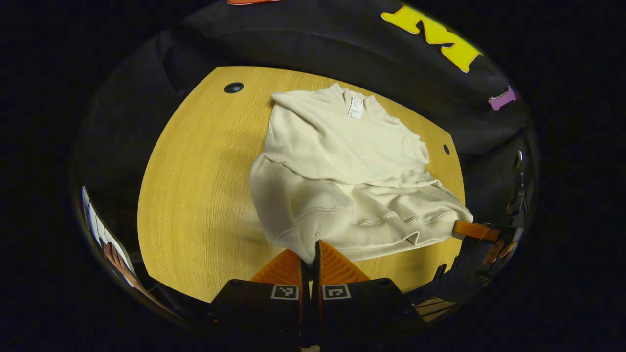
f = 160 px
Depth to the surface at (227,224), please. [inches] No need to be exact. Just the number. 10
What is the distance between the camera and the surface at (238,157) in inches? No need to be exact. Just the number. 11
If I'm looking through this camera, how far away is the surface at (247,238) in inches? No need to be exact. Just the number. 10
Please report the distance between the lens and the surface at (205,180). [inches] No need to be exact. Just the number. 10
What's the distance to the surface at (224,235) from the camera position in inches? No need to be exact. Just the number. 10
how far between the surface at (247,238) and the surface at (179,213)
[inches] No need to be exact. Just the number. 6
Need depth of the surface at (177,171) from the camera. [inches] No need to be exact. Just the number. 9
